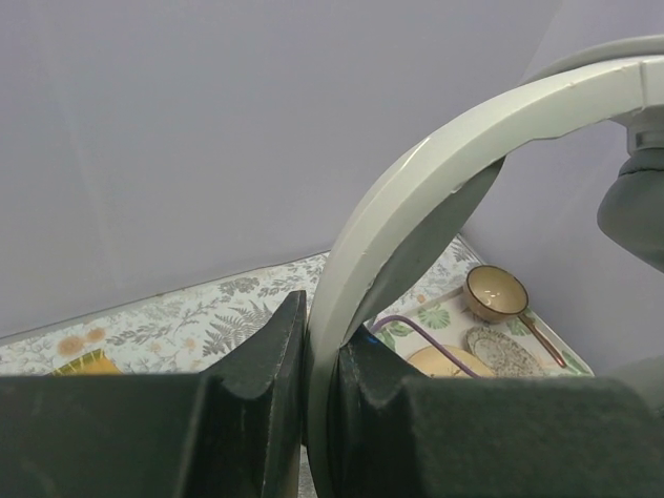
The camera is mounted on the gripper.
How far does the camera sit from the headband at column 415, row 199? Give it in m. 0.093 m.
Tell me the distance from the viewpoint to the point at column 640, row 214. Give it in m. 0.118 m.
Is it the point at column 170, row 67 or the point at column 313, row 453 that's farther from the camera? The point at column 170, row 67.
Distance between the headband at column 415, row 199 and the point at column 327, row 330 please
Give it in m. 0.037 m.
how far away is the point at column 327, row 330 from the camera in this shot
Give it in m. 0.100 m.
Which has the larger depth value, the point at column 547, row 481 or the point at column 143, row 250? The point at column 143, row 250.
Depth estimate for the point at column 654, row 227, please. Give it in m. 0.116 m.
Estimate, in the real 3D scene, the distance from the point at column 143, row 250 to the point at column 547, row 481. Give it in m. 0.759 m.
